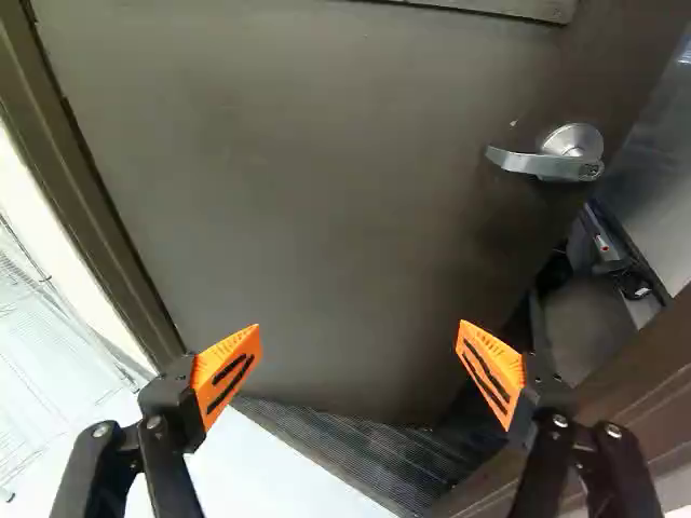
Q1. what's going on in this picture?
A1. a two-fingered gripper with orange tips is in front of a dark door that's partly open, with a metal lever handle on the right.

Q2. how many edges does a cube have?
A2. 12 edges

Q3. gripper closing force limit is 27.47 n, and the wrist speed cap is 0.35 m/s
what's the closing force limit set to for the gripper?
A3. 27.47 n

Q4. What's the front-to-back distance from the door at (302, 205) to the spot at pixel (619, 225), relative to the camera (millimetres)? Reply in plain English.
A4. Seen from the camera, the spot at pixel (619, 225) lies further off than the door at (302, 205) by about 399 millimetres.

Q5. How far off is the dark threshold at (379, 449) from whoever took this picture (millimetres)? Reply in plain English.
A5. The dark threshold at (379, 449) lies at roughly 891 millimetres from the camera.

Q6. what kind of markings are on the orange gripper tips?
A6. they have dark slanted stripes, with fine ridges along the edges.

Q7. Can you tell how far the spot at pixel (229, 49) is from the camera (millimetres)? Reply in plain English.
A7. Along the camera's viewing axis, the spot at pixel (229, 49) is 330 millimetres out.

